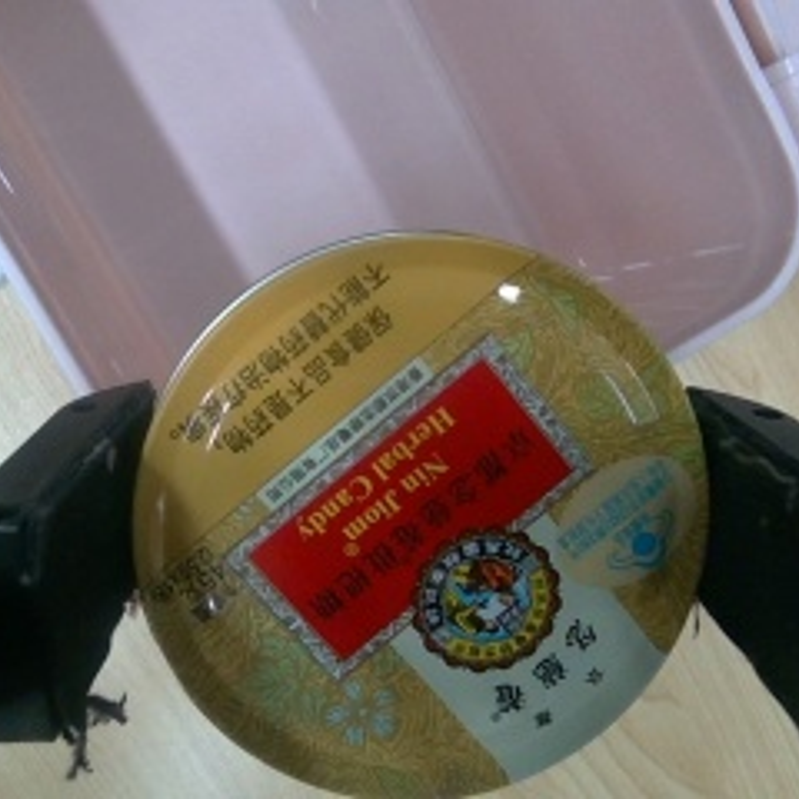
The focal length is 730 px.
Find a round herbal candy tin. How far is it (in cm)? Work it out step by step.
Position in the image: (421, 504)
Edge pixels: (138, 514), (704, 514)
Apparent size = 704 - 138 = 566 px
Real size ≈ 6.7 cm
Depth = focal length * real size / apparent size = 730 * 6.7 / 566 = 8.6 cm
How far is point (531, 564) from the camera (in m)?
0.08
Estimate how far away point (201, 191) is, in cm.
25.9
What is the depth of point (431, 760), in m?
0.09
